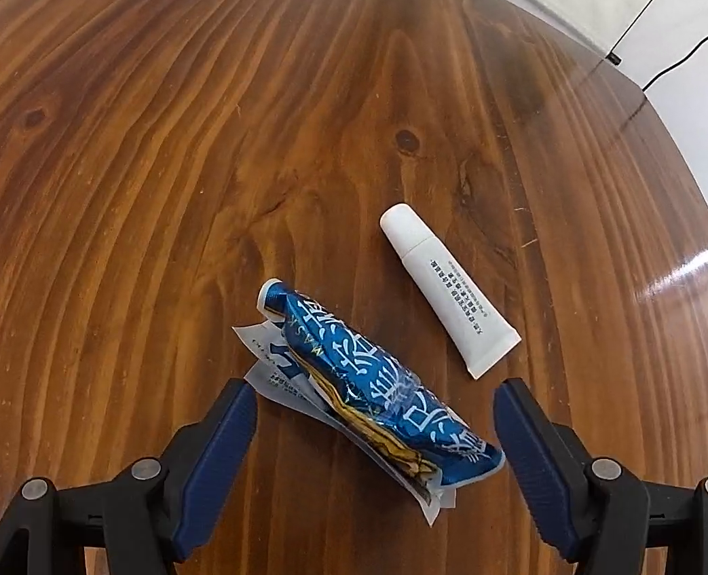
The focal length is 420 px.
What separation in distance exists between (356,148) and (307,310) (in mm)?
121

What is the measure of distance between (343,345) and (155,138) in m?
0.14

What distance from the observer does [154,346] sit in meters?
0.13

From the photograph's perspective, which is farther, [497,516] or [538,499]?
[497,516]

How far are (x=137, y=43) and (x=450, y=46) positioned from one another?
0.25 metres

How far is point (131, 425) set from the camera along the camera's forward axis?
0.12 meters

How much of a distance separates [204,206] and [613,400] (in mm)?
224

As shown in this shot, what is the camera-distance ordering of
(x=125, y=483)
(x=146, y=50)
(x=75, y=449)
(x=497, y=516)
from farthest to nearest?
(x=146, y=50) → (x=497, y=516) → (x=75, y=449) → (x=125, y=483)

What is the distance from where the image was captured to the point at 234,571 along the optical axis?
4.19 inches

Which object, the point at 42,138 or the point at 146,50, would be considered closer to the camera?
the point at 42,138

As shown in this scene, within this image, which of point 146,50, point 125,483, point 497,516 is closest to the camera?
point 125,483

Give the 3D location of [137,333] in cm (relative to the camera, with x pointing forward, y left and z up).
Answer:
(13.2, 7.6, -1.6)

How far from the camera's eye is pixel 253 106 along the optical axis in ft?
0.65

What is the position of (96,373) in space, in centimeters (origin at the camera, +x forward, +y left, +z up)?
(12.0, 8.8, -3.0)

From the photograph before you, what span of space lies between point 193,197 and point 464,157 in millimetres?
157

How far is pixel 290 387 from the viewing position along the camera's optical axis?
0.433 ft

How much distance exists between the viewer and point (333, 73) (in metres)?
0.23

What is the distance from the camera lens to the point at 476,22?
36.9cm

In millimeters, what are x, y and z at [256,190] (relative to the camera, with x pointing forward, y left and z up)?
(175, 43, 42)

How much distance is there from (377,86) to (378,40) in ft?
0.22

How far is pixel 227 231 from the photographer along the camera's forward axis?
6.36 inches

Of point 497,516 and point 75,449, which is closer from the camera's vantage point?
point 75,449

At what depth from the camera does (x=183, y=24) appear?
216 millimetres
